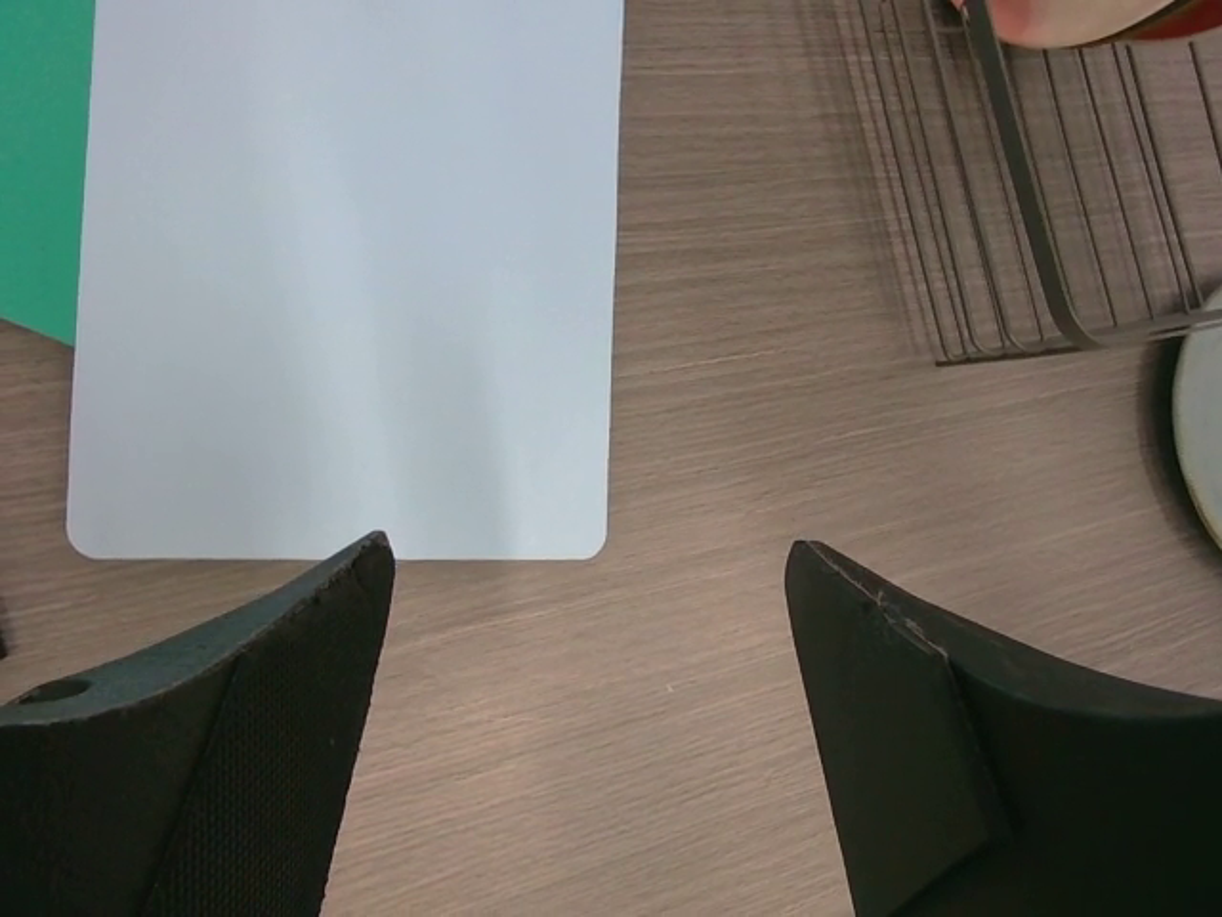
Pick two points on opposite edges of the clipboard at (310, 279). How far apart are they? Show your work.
Real size ~ 22.0 cm
Edge pixels: (81, 279), (613, 279)
Size in the image = 613 - 81 = 532 px
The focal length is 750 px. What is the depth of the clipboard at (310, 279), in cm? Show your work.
Depth = focal length * real size / size in the image = 750 * 22.0 / 532 = 31.0 cm
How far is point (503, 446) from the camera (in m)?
0.337
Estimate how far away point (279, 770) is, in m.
0.097
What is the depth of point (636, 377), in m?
0.376
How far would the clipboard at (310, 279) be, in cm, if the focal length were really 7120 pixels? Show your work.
Depth = focal length * real size / size in the image = 7120 * 22.0 / 532 = 294.4 cm
